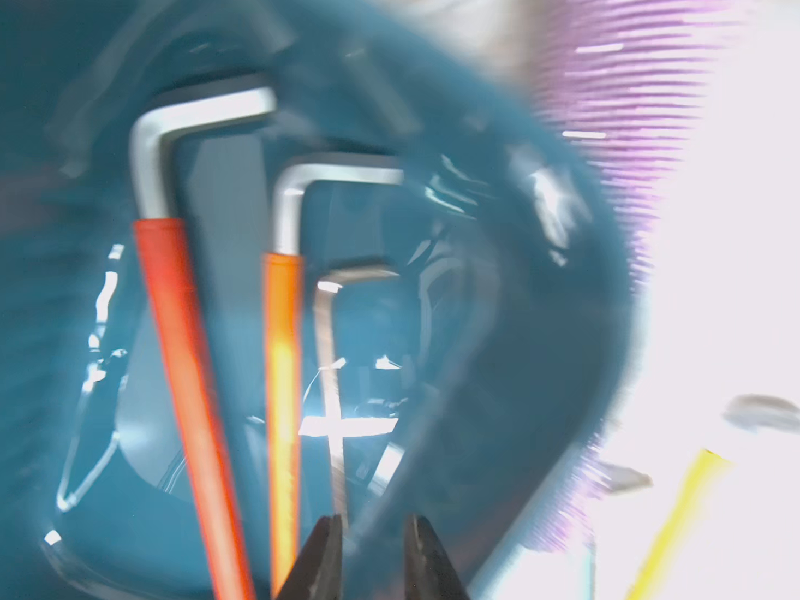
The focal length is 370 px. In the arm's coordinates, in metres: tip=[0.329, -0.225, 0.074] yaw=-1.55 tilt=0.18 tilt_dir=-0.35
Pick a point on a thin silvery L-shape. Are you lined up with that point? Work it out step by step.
Thin silvery L-shape: pixel (327, 341)
Spot straight below the gripper: (370, 397)
Offset right in the picture ≈ -0.018 m
Offset up in the picture ≈ 0.023 m
Picture right, in the arm's axes = (cos(yaw), sin(yaw)) = (cos(-1.55), sin(-1.55)) = (0.021, -1.000)
Picture up, in the arm's axes = (-sin(yaw), cos(yaw)) = (1.000, 0.021)
Move = offset right × picture right + offset up × picture up = -0.018 × (0.021, -1.000) + 0.023 × (1.000, 0.021) = (0.023, 0.018) m
Target = tip + move = (0.329, -0.225) + (0.023, 0.018) = (0.352, -0.207) m
Length of the move = √(0.023² + 0.018²) = 0.029 m
Lined up (within 0.02 m)? 0.029 ≥ 0.02, so no
